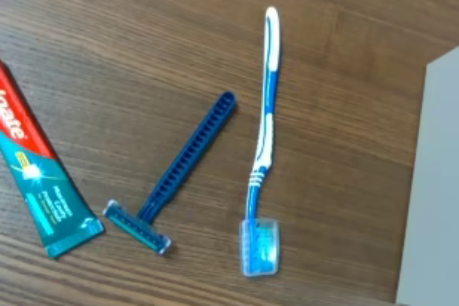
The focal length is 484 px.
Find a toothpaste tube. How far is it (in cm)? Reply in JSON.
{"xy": [20, 140], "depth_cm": 27.9}
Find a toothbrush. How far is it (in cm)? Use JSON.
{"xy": [263, 124], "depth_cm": 32.7}
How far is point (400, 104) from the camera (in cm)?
36.5
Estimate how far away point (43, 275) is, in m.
0.284
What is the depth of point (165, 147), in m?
0.315
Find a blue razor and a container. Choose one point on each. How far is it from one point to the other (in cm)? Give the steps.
Blue razor: at (178, 171), depth ~ 30.7 cm
Container: at (458, 183), depth ~ 30.2 cm
Offset in the image plane ~ 17.6 cm
Depth offset = 30.7 - 30.2 = 0.5 cm
Distance = sqrt(offset in the image plane**2 + depth offset**2) = sqrt(17.6**2 + 0.5**2) = 17.6 cm
